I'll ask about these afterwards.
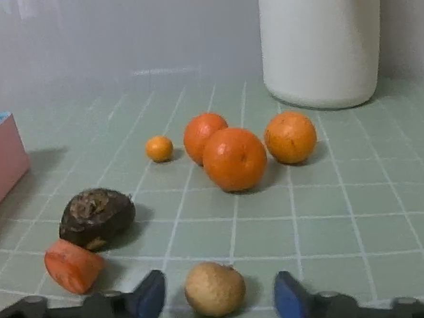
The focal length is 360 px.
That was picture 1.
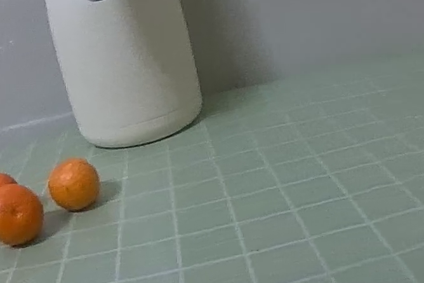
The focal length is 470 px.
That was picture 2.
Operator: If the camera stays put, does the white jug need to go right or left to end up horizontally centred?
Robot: right
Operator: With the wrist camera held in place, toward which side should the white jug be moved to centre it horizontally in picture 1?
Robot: left
